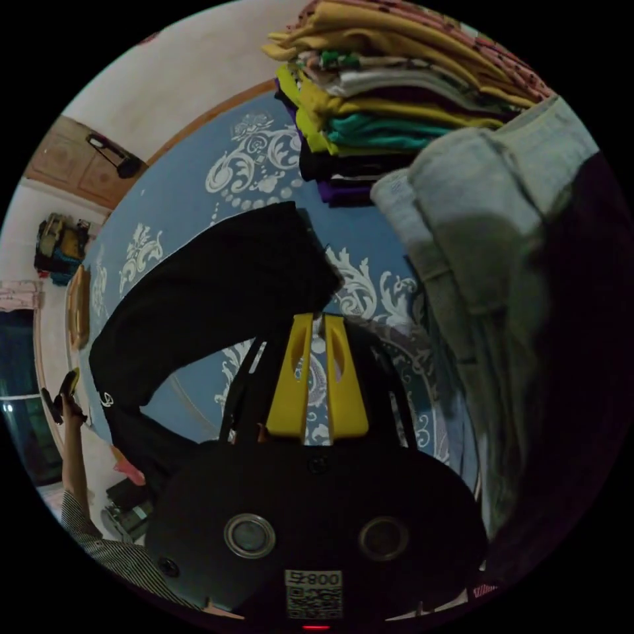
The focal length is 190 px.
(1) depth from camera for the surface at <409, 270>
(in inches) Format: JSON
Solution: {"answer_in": 8.6}
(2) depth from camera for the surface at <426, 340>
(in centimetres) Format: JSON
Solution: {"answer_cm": 21.3}
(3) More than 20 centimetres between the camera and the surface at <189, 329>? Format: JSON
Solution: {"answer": true}
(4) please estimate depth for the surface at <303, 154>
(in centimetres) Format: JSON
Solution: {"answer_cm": 17.2}
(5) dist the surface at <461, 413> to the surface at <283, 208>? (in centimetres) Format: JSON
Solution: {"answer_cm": 34.6}
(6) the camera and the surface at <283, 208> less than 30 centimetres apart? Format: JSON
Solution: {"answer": true}
